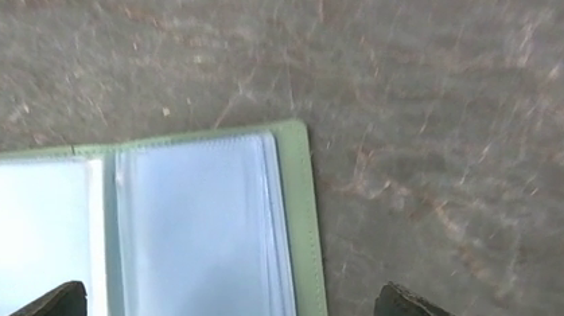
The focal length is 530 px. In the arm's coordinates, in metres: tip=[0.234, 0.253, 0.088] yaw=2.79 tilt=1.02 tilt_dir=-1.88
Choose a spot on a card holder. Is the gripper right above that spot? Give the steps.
Card holder: pixel (199, 246)
Spot straight below the gripper: (241, 297)
Offset right in the picture ≈ -0.016 m
Offset up in the picture ≈ 0.022 m
Picture right, in the arm's axes = (cos(yaw), sin(yaw)) = (cos(2.79), sin(2.79)) = (-0.939, 0.344)
Picture up, in the arm's axes = (-sin(yaw), cos(yaw)) = (-0.344, -0.939)
Move = offset right × picture right + offset up × picture up = -0.016 × (-0.939, 0.344) + 0.022 × (-0.344, -0.939) = (0.007, -0.026) m
Target = tip + move = (0.234, 0.253) + (0.007, -0.026) = (0.241, 0.227) m
Distance to move = √(0.007² + (-0.026)²) = 0.027 m
Lined up (within 0.02 m)? 0.027 ≥ 0.02, so no
